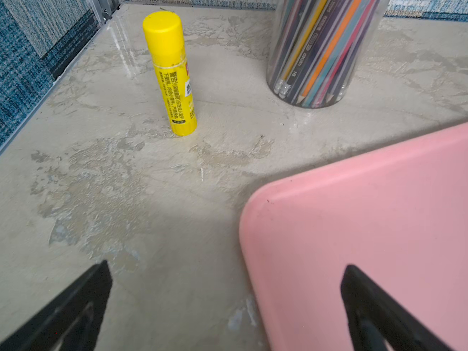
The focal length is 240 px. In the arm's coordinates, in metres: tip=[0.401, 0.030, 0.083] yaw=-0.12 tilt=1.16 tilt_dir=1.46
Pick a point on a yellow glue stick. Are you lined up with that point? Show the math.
Yellow glue stick: at (170, 72)
Spot straight below the gripper: (227, 304)
Offset right in the picture ≈ -0.037 m
Offset up in the picture ≈ 0.118 m
Picture right, in the arm's axes = (cos(yaw), sin(yaw)) = (cos(-0.12), sin(-0.12)) = (0.993, -0.120)
Picture up, in the arm's axes = (-sin(yaw), cos(yaw)) = (0.120, 0.993)
Move = offset right × picture right + offset up × picture up = -0.037 × (0.993, -0.120) + 0.118 × (0.120, 0.993) = (-0.023, 0.122) m
Goal = tip + move = (0.401, 0.030) + (-0.023, 0.122) = (0.378, 0.152) m
Length of the move = √((-0.023)² + 0.122²) = 0.124 m
Lined up (within 0.02 m)? 0.124 ≥ 0.02, so no
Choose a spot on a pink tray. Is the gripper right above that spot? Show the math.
Pink tray: at (431, 231)
Spot straight below the gripper: (227, 304)
Offset right in the picture ≈ 0.139 m
Offset up in the picture ≈ 0.037 m
Picture right, in the arm's axes = (cos(yaw), sin(yaw)) = (cos(-0.12), sin(-0.12)) = (0.993, -0.120)
Picture up, in the arm's axes = (-sin(yaw), cos(yaw)) = (0.120, 0.993)
Move = offset right × picture right + offset up × picture up = 0.139 × (0.993, -0.120) + 0.037 × (0.120, 0.993) = (0.142, 0.020) m
Goal = tip + move = (0.401, 0.030) + (0.142, 0.020) = (0.543, 0.050) m
Length of the move = √(0.142² + 0.020²) = 0.143 m
Lined up (within 0.02 m)? 0.143 ≥ 0.02, so no
